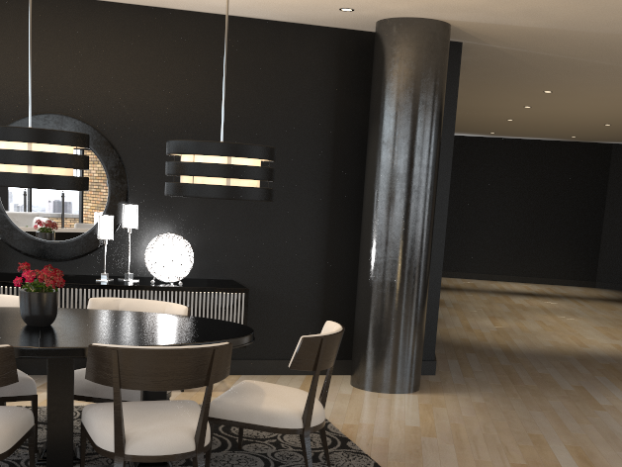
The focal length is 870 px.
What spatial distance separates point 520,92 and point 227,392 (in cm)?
692

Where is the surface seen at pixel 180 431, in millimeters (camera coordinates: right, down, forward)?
(-576, 870, 3762)

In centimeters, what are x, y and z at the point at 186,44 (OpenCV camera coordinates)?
(-92, -138, 670)

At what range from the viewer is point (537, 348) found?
9185mm

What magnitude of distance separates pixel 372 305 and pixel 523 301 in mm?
7771

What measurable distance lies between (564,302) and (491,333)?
4428 millimetres

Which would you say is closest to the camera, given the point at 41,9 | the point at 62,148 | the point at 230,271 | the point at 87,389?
the point at 62,148

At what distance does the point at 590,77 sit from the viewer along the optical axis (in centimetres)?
884

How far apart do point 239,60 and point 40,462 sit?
11.8 ft

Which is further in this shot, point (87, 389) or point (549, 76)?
point (549, 76)

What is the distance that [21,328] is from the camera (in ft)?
13.2

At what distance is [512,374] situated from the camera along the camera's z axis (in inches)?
302

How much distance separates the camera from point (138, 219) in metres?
6.66

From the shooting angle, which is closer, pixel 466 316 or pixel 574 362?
pixel 574 362

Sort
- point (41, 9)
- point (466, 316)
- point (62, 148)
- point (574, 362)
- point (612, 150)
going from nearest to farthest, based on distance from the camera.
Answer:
point (62, 148), point (41, 9), point (574, 362), point (466, 316), point (612, 150)

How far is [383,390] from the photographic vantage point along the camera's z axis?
21.6 feet

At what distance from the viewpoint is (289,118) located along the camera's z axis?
695cm

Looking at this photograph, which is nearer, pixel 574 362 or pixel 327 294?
pixel 327 294

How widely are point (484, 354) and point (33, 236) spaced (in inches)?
177

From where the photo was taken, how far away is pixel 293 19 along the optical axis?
22.3ft

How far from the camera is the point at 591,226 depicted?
17.0 metres

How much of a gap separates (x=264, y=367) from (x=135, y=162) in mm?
1882

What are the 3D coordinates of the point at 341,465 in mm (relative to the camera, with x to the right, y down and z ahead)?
(169, 1262, 4653)
